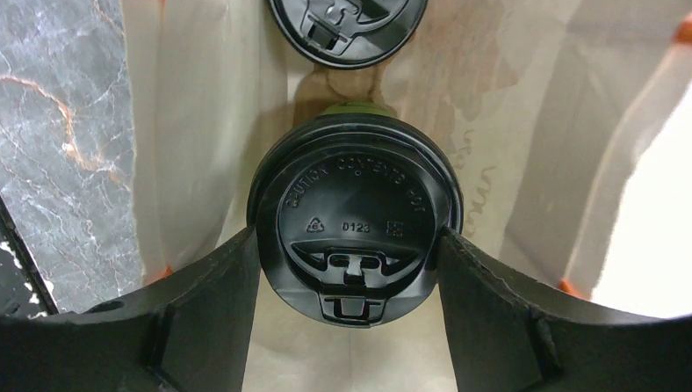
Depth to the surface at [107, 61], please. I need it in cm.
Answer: Around 25.3 cm.
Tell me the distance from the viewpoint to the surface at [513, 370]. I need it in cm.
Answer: Estimated at 7.5 cm.
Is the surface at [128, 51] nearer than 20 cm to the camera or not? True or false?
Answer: false
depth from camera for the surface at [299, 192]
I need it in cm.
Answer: The depth is 13.8 cm.
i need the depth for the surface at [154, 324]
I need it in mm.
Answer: Estimated at 67 mm.
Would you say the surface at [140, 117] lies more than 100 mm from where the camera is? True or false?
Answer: true
